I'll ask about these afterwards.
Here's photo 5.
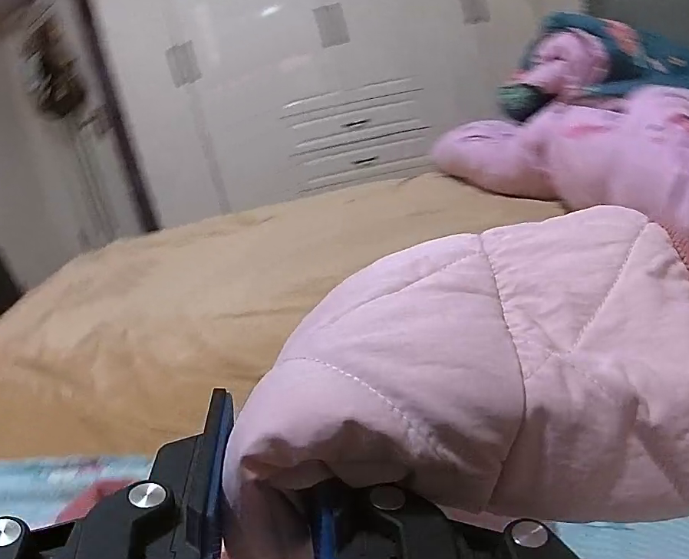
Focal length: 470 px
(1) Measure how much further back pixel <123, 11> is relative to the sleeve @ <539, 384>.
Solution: Close to 1.95 m.
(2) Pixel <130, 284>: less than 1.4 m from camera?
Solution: yes
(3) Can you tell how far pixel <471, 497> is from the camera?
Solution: I'd say 0.09 m.
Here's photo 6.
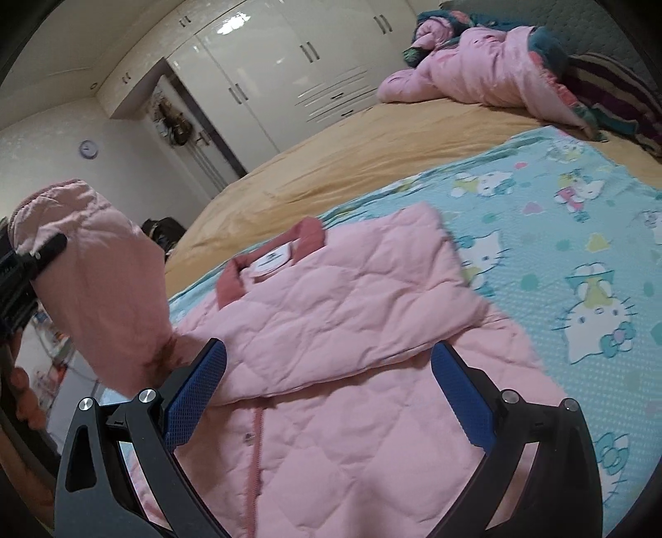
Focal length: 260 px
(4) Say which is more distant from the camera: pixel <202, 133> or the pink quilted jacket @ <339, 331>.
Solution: Farther: pixel <202, 133>
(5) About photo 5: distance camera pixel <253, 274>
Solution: Maybe 1.02 m.
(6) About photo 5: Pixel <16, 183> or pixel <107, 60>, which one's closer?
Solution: pixel <107, 60>
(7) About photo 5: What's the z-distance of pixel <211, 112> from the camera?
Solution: About 2.32 m.
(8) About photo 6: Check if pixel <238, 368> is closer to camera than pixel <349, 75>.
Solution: yes
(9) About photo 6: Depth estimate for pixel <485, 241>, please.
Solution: The camera is 0.28 m from pixel <485, 241>.
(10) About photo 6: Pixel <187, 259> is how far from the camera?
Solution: 0.88 m or so.
